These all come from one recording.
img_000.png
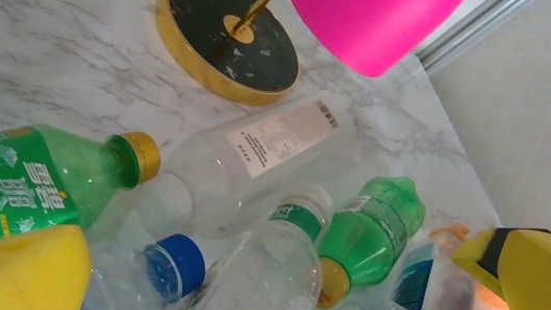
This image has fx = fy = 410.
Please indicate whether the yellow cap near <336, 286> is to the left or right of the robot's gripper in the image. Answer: right
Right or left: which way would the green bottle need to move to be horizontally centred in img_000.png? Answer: left
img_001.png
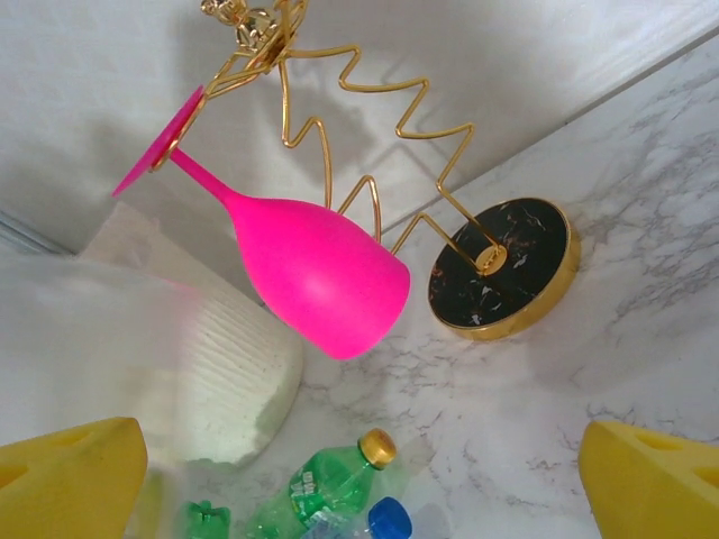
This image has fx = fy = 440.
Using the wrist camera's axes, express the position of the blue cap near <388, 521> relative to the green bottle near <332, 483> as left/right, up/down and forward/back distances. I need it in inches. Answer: 1.7 inches to the right; 0.2 inches down; 1.8 inches back
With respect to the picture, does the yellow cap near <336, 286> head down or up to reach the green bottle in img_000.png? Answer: up
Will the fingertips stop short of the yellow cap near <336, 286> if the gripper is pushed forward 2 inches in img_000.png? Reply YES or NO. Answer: YES
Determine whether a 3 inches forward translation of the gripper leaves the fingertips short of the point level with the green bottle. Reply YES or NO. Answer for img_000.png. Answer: YES
